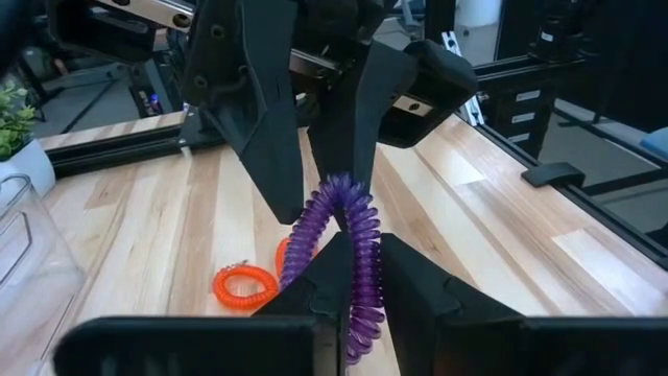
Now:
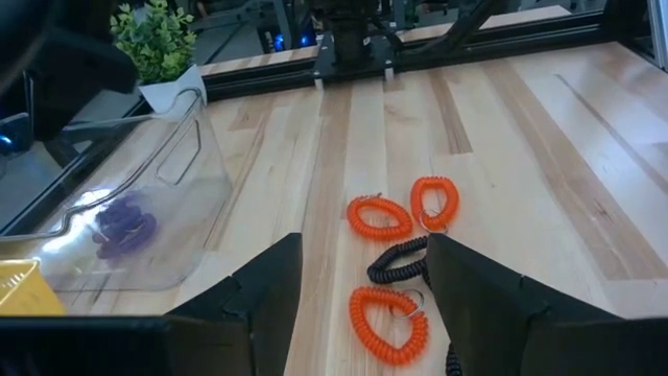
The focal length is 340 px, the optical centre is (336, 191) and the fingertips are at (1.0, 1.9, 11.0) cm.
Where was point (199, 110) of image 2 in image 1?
[29, 198]
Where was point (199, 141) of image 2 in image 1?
[30, 234]
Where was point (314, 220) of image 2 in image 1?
[180, 299]
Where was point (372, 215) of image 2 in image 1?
[240, 284]
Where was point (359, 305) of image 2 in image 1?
out of view
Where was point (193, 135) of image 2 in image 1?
[21, 228]
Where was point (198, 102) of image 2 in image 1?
[27, 191]
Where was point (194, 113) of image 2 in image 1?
[20, 204]
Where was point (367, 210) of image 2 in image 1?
[235, 279]
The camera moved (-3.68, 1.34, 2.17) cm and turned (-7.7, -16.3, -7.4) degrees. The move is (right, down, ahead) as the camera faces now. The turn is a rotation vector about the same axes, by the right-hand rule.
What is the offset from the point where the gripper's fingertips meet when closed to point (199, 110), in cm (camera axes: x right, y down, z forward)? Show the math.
Same point in image 1: (29, 198)
Lens distortion: small, but there's too little parallax to triangulate reliably
Depth by eye ≈ 31.6 cm
Right of the camera = (x − centre x) × depth ÷ focal length = (199 − 336) × 31.6 ÷ 340 = -12.7 cm
Down from the camera = (y − centre y) × depth ÷ focal length = (110 − 191) × 31.6 ÷ 340 = -7.5 cm
Offset = (right, down, depth) − fingertips = (-12.7, -7.5, 31.6) − (1.0, 1.9, 11.0) = (-13.7, -9.4, 20.6) cm
Between the fingers? no
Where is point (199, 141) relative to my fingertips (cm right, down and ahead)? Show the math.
Same point in image 1: (30, 234)
Lens distortion: small, but there's too little parallax to triangulate reliably
Depth by eye ≈ 31.3 cm
Right of the camera = (x − centre x) × depth ÷ focal length = (199 − 336) × 31.3 ÷ 340 = -12.6 cm
Down from the camera = (y − centre y) × depth ÷ focal length = (141 − 191) × 31.3 ÷ 340 = -4.6 cm
Offset = (right, down, depth) − fingertips = (-12.6, -4.6, 31.3) − (1.0, 1.9, 11.0) = (-13.6, -6.5, 20.3) cm
Between the fingers? no
